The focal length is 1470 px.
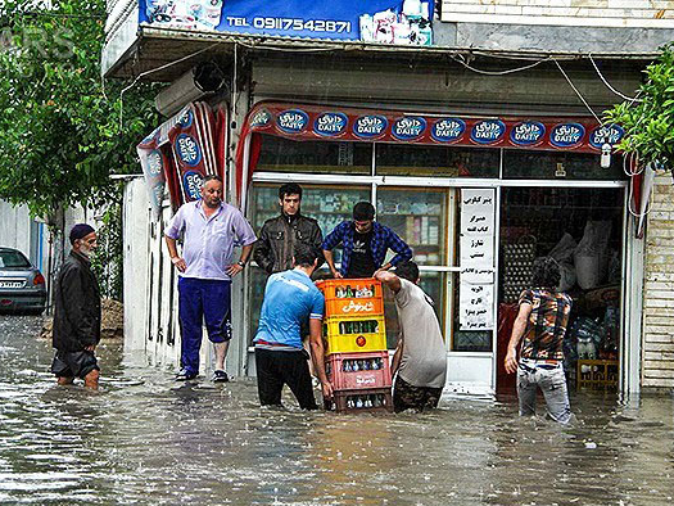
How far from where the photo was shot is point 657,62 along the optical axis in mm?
13201

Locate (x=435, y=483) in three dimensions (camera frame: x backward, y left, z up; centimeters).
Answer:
(-904, -61, -141)

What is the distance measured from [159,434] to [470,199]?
19.4 ft

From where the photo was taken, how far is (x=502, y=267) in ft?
56.5

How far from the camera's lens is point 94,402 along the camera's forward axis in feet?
42.8

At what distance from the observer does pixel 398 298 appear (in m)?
12.7

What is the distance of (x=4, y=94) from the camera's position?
25988 millimetres

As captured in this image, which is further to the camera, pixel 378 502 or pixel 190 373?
pixel 190 373

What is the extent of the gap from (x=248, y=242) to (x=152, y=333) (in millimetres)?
5913

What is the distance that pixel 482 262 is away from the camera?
15.8 meters

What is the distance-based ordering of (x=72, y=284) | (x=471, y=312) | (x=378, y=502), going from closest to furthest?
(x=378, y=502), (x=72, y=284), (x=471, y=312)

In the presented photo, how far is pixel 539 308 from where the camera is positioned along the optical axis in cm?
1188

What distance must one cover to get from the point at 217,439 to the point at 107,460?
1.20m

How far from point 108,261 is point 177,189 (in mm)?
8516

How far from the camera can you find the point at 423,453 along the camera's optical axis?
33.6 ft

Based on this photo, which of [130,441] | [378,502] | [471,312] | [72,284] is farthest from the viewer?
[471,312]

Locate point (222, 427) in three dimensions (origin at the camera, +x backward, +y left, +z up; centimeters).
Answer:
(-1133, 88, -134)

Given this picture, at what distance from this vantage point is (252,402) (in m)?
13.0

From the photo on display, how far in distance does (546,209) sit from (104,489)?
9.61 meters

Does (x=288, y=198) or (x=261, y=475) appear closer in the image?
(x=261, y=475)

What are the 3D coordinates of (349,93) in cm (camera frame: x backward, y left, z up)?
(-1509, -13, 164)

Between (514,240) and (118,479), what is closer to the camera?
(118,479)

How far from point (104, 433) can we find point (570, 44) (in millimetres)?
6734
